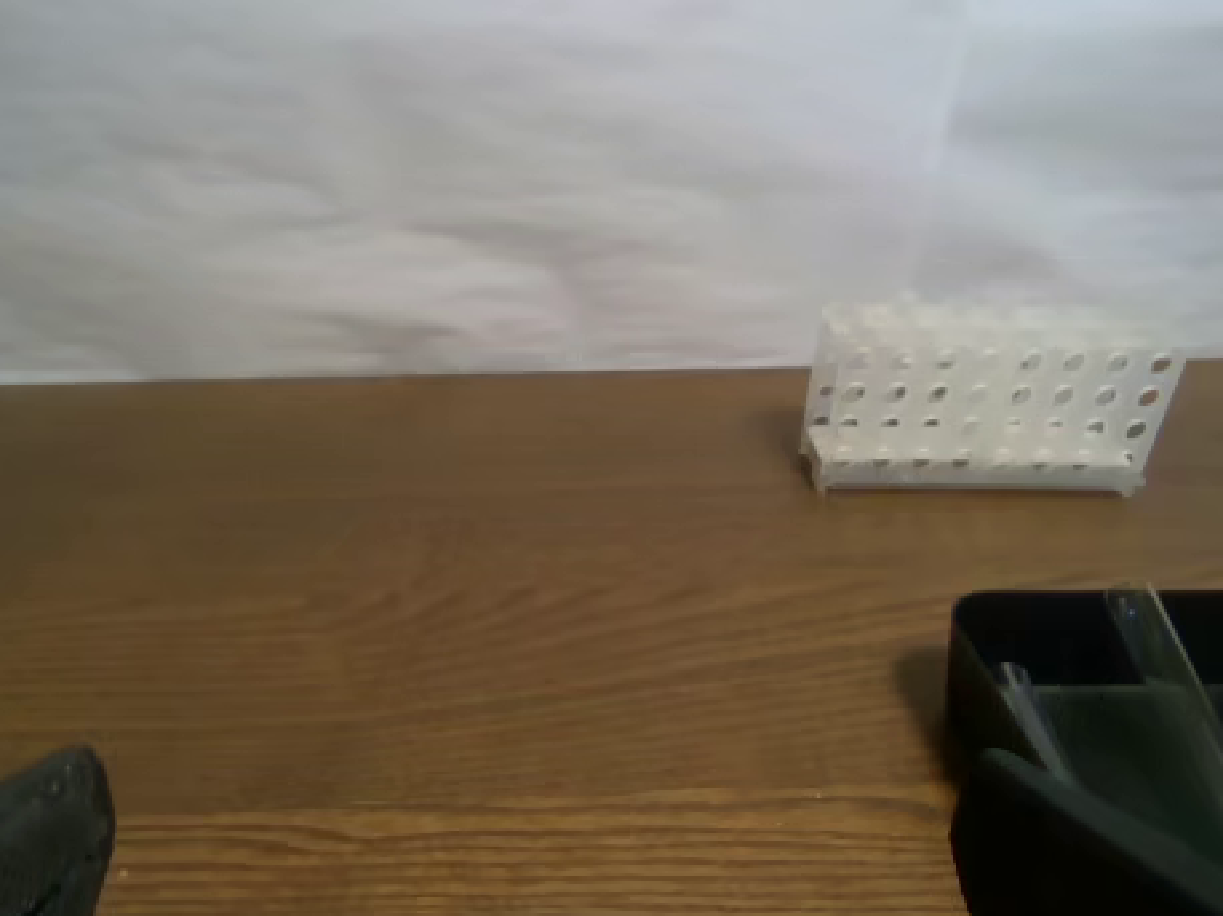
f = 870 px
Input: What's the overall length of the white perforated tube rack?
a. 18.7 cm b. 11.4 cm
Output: a.
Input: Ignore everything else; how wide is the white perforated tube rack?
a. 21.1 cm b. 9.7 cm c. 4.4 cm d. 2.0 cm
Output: b.
